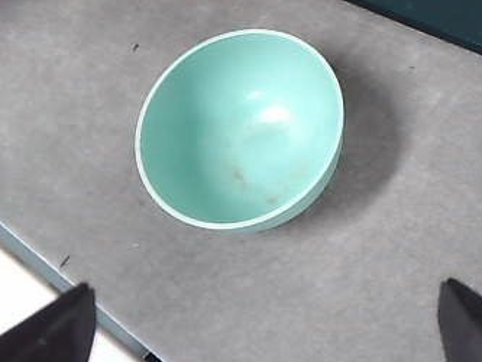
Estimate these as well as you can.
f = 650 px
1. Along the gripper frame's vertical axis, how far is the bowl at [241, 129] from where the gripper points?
down: 6.9 cm
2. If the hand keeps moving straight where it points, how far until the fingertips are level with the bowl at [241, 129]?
around 28.8 cm
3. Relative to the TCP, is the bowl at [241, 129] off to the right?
no
